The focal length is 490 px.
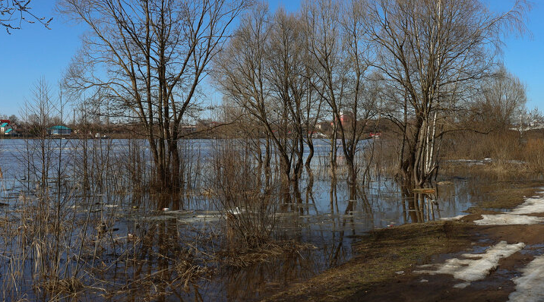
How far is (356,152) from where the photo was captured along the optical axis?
34.3 metres

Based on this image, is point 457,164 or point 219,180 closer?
point 219,180

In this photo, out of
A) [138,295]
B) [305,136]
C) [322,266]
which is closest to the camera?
[138,295]

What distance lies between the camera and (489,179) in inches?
914

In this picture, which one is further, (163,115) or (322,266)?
(163,115)

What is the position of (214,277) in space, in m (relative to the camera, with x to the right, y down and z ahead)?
(-0.89, 2.00, 7.87)

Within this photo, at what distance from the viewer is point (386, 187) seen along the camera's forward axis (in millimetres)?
21455

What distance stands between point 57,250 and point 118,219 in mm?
6185

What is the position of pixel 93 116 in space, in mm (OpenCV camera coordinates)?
(-6781, -1344, 19307)

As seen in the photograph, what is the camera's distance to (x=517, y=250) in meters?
8.07

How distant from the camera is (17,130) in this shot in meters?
14.7

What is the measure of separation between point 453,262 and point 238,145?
5.92m

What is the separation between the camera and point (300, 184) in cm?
2346

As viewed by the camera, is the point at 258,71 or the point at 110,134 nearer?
the point at 110,134

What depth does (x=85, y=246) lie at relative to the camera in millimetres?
8860

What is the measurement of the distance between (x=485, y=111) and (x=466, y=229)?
17491 millimetres

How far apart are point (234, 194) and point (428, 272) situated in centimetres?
389

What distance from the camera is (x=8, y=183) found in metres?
23.2

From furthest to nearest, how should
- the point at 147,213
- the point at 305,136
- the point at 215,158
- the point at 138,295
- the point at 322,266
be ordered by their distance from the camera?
the point at 305,136 > the point at 147,213 > the point at 215,158 > the point at 322,266 > the point at 138,295

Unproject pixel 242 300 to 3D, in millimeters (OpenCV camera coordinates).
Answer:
(-381, 2019, 6715)

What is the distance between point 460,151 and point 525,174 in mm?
8103

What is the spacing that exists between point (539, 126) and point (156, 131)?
145 ft

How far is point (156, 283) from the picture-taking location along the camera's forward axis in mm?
7568
